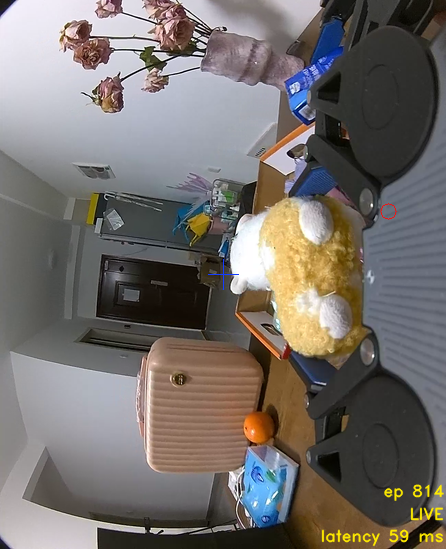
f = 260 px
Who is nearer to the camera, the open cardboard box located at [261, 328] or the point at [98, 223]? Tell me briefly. the open cardboard box located at [261, 328]
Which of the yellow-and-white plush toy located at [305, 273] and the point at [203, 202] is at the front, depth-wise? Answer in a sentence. I'd say the yellow-and-white plush toy located at [305, 273].
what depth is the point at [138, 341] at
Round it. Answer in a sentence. The depth is 12 feet.
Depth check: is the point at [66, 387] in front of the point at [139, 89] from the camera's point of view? No.
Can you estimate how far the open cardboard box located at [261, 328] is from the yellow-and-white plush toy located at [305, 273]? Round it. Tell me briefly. About 1 foot apart.
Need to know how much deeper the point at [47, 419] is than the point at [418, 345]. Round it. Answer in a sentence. It's 7 feet farther away.
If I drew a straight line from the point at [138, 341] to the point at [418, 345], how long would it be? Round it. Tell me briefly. 14 feet or so.
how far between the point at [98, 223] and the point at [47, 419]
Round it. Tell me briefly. roughly 8 feet
